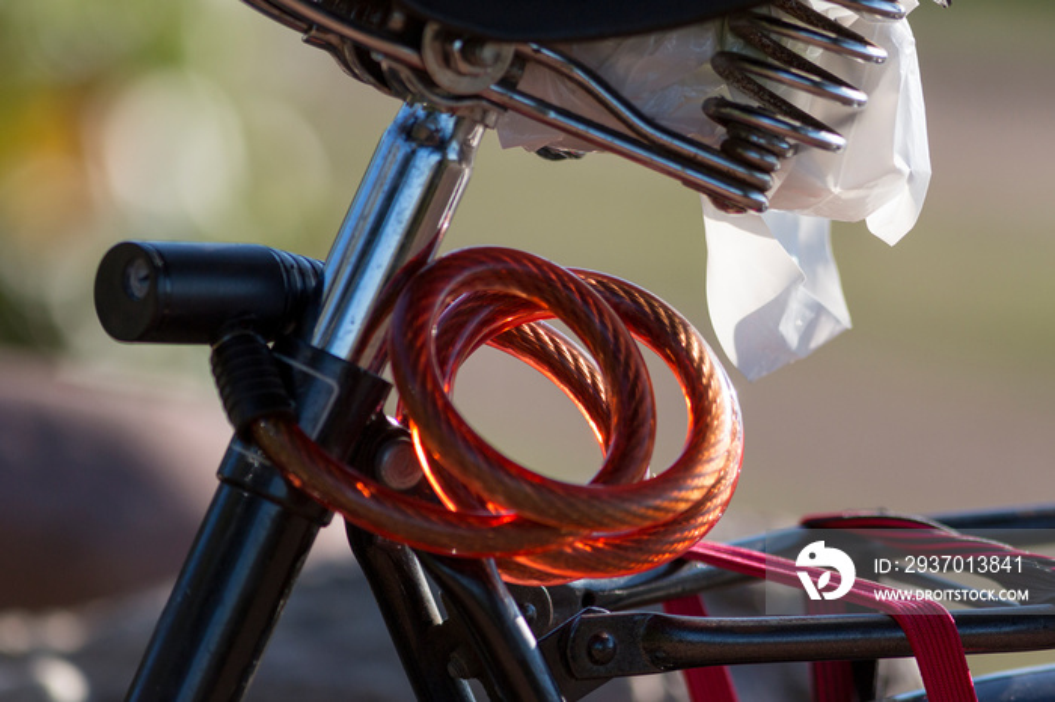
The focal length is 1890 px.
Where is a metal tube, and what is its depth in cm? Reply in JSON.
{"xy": [392, 223], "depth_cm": 60.4}
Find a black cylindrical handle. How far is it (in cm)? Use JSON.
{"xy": [201, 289], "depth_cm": 59.6}
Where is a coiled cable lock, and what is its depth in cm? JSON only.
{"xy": [499, 482], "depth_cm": 56.8}
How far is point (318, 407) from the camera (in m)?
0.596
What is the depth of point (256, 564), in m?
0.599
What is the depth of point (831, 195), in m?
0.650
